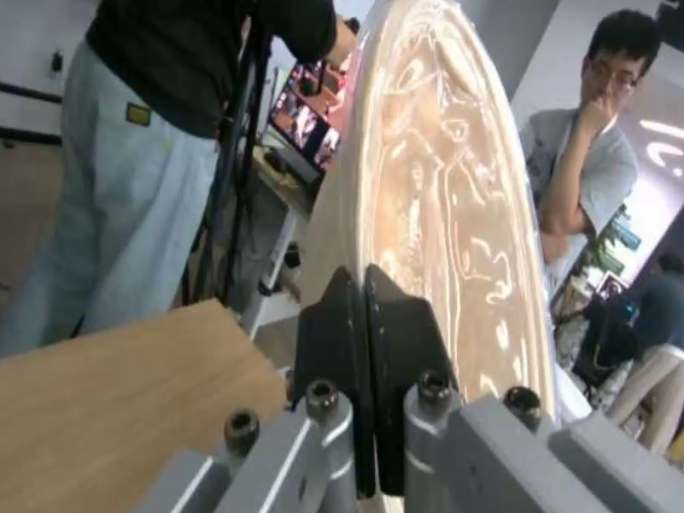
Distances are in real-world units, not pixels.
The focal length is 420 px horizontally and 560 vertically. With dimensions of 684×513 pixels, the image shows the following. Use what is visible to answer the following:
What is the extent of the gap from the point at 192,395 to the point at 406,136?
0.49m

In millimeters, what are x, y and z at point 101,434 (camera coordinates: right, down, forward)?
(-285, 158, 473)

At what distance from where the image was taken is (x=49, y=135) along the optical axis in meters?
2.27

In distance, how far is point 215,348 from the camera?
674 mm

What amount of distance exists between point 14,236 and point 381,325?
2.07 m

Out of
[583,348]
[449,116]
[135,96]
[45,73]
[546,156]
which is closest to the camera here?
[449,116]

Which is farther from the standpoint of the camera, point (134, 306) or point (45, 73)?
point (45, 73)

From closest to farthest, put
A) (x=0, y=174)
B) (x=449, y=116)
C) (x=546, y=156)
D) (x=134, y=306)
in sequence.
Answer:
(x=449, y=116) → (x=134, y=306) → (x=546, y=156) → (x=0, y=174)

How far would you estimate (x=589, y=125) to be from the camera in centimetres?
136.7

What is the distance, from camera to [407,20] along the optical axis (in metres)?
0.19

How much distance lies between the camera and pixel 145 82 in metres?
0.81

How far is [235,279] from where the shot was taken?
1.67 metres

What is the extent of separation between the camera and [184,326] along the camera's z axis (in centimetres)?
66.8

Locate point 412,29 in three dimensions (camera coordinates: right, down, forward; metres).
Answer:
(0.032, -0.078, 0.190)

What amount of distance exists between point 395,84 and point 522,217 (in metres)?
0.10

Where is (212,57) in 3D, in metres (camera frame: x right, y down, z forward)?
(-0.266, -0.305, 0.835)

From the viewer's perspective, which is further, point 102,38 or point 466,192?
point 102,38

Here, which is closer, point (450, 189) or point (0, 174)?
point (450, 189)

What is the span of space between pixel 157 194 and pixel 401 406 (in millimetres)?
884

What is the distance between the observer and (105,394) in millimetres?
510

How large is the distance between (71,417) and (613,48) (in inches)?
63.72

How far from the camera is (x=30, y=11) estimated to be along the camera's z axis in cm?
204.3

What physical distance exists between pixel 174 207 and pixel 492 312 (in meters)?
0.83
